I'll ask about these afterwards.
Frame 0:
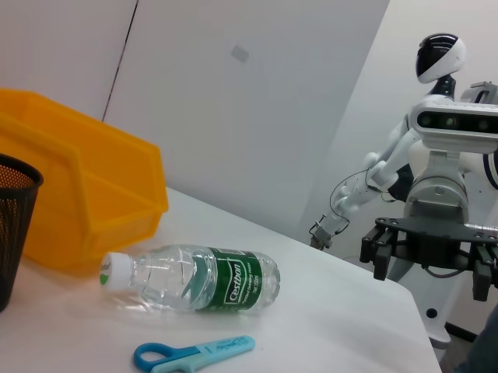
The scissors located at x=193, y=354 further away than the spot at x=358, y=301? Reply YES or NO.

NO

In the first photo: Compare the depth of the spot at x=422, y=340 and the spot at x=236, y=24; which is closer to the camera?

spot at x=422, y=340

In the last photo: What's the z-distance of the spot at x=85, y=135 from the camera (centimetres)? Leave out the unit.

55.2

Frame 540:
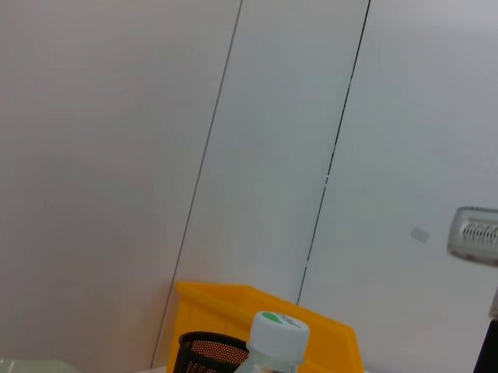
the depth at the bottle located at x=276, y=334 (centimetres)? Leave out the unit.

24.9

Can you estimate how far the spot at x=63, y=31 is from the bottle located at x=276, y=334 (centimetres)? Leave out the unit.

34.8

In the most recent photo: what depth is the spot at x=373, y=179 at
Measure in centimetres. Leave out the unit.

93.9

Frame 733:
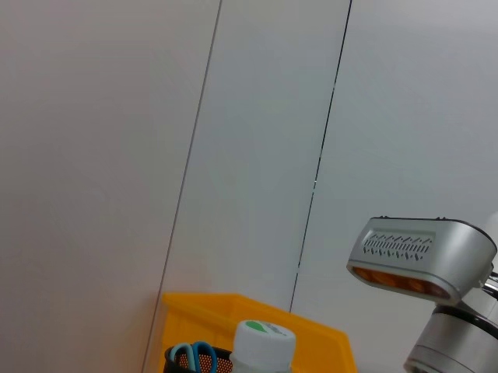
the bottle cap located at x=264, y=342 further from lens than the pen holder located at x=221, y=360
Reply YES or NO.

NO

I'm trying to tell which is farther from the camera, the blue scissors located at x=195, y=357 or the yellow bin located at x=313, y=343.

yellow bin

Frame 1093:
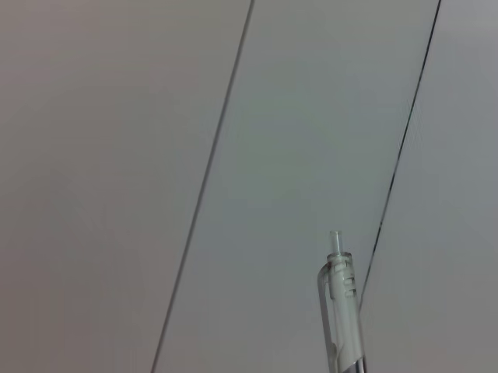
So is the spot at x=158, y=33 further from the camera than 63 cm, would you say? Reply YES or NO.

NO

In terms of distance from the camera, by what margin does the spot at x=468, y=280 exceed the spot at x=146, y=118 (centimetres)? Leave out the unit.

32.7

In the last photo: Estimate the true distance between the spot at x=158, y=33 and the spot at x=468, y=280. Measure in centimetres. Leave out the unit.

52.1

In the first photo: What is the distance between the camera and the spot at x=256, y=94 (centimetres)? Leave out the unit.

83.5

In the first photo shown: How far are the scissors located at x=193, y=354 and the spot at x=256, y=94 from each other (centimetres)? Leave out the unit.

54.5

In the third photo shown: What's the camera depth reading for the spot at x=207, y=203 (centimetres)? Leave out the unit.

68.0

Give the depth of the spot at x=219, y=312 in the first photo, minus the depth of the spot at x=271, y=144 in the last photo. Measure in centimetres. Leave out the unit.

6.9

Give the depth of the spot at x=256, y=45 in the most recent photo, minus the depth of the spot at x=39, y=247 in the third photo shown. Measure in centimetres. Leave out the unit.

-10.1

